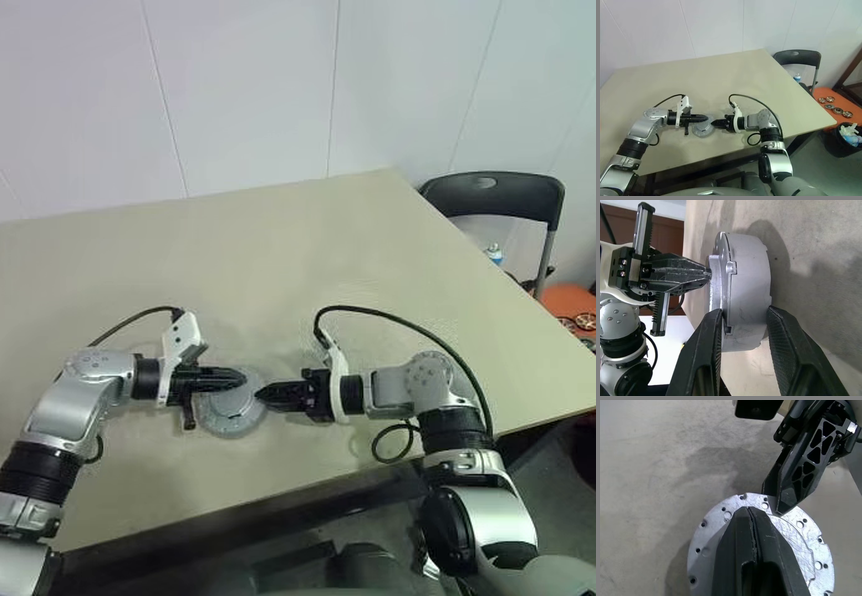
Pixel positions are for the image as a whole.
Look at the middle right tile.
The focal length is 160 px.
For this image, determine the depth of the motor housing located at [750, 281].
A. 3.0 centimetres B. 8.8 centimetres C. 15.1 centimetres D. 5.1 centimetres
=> B
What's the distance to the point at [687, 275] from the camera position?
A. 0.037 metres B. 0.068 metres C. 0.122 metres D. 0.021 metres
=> C
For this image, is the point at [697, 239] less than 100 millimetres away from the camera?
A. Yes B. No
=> B
